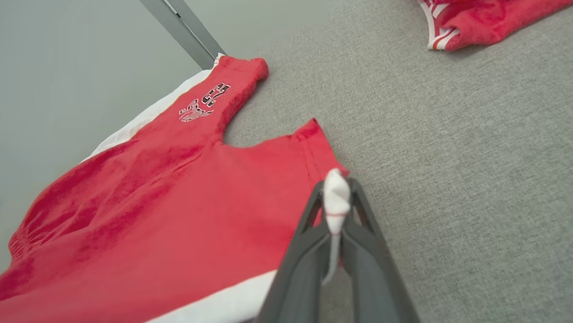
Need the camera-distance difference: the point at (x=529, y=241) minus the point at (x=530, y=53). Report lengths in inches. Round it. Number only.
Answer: -2
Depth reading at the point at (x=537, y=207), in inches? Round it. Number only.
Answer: 5
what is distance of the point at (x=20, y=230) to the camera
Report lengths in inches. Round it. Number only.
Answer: 12
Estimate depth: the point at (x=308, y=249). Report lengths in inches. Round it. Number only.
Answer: 3
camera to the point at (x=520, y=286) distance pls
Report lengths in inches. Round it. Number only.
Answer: 4
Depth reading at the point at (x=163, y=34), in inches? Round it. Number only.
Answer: 29
